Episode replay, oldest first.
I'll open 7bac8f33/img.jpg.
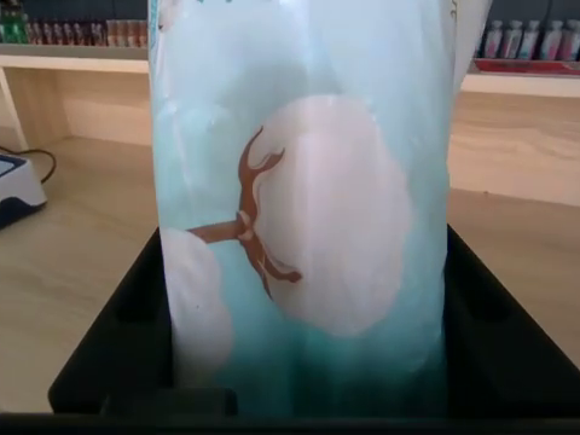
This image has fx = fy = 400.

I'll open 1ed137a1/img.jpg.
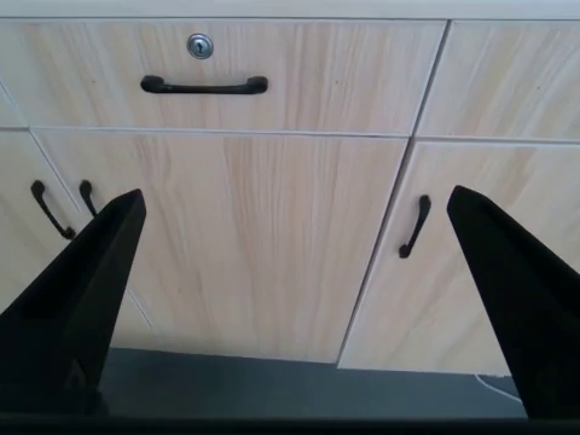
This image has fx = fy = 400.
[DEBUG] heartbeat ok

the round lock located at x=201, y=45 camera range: 37.9 cm
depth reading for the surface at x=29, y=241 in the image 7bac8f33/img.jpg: 47.7 cm
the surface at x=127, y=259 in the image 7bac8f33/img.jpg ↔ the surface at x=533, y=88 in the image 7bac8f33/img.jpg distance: 46.4 cm
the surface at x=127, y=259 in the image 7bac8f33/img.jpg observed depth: 44.9 cm
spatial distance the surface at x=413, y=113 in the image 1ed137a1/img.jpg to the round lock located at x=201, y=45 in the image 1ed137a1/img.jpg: 24.4 cm
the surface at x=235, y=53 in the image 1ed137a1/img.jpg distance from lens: 38.8 cm
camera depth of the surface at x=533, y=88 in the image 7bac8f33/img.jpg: 39.7 cm
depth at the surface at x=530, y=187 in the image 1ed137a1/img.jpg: 57.1 cm
